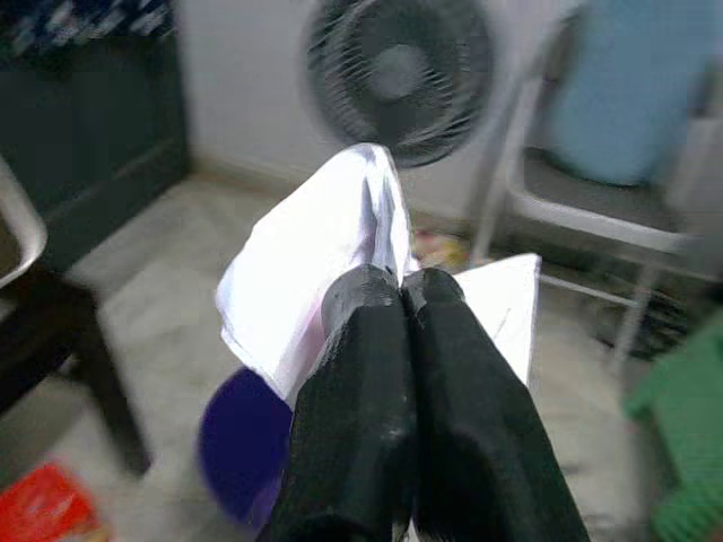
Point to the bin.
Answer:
(244,452)

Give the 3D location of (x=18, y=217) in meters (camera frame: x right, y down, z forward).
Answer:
(-0.324, -0.049, 0.431)

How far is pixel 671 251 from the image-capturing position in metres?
0.92

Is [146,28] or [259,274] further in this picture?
[146,28]

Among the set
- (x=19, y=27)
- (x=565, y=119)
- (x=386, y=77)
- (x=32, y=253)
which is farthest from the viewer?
(x=565, y=119)

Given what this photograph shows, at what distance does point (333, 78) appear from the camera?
0.62 m

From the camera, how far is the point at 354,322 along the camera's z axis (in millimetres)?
70

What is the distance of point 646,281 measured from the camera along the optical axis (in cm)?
106.2

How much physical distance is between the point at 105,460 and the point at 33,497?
167mm

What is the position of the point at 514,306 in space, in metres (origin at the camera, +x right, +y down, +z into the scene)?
(0.043, 0.011, 0.128)

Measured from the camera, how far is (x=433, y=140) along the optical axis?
25.05 inches

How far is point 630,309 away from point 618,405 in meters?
0.23

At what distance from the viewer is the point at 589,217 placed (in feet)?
3.04

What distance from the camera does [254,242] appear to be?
0.403 feet

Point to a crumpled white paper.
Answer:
(329, 253)

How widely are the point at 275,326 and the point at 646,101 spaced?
1.15 meters

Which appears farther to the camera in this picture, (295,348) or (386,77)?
(386,77)

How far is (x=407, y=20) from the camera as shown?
0.58m

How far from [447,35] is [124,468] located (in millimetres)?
884
